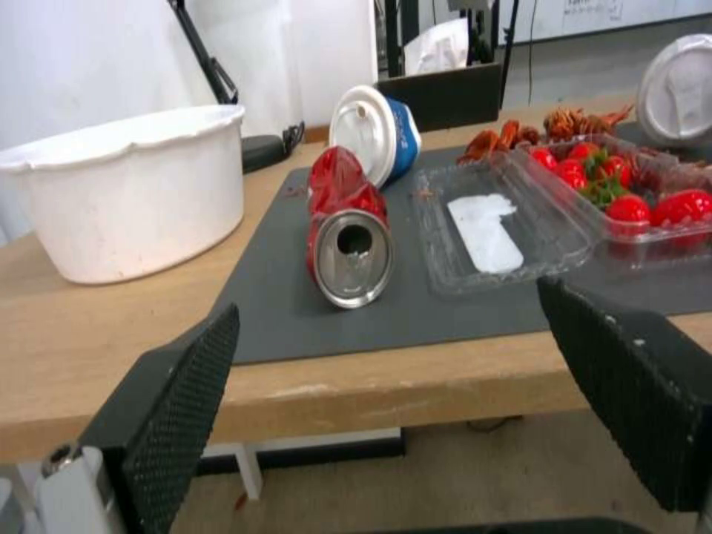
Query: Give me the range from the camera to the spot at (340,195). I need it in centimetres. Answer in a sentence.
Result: It's 28.9 cm away.
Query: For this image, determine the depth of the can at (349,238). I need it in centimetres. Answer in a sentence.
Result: The depth is 24.2 cm.
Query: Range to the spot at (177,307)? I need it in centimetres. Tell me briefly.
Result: Depth: 29.6 cm.
